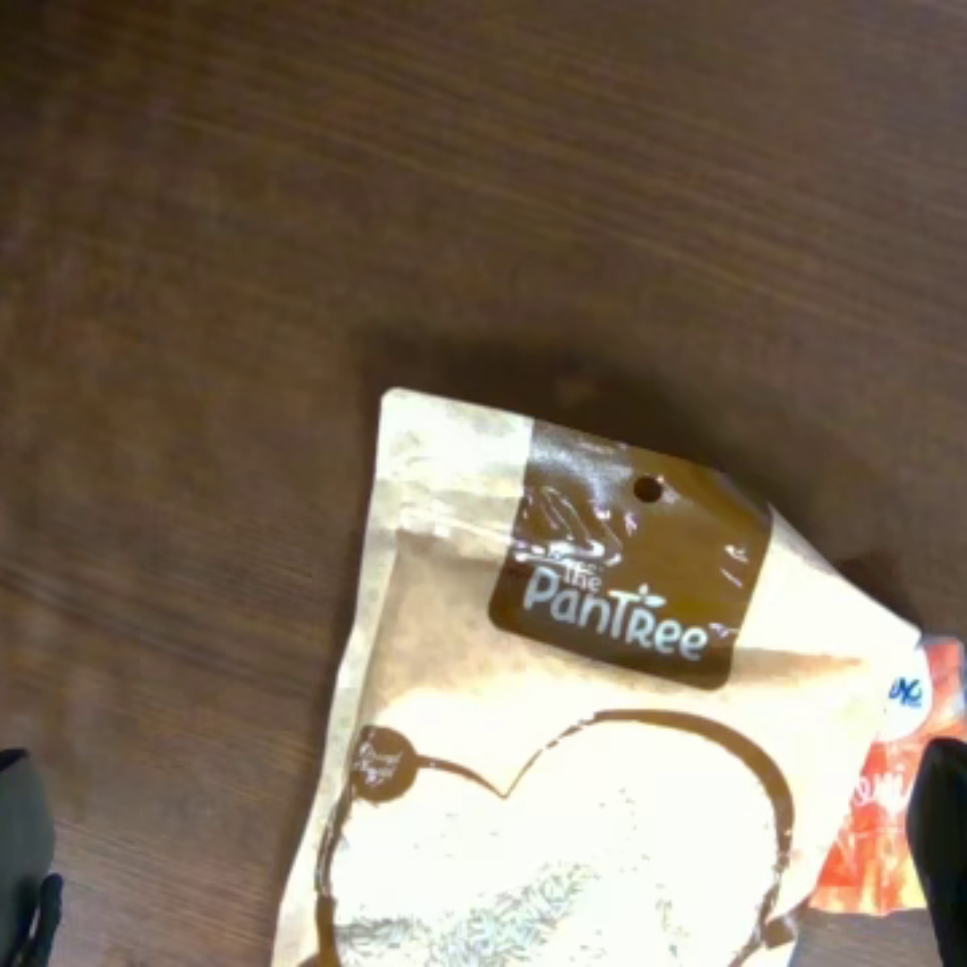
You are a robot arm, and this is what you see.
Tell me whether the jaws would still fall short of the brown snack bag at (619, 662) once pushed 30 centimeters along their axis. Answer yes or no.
No.
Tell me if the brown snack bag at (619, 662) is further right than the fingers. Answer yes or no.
Yes.
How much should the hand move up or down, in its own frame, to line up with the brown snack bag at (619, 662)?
Down 8.1 centimeters.
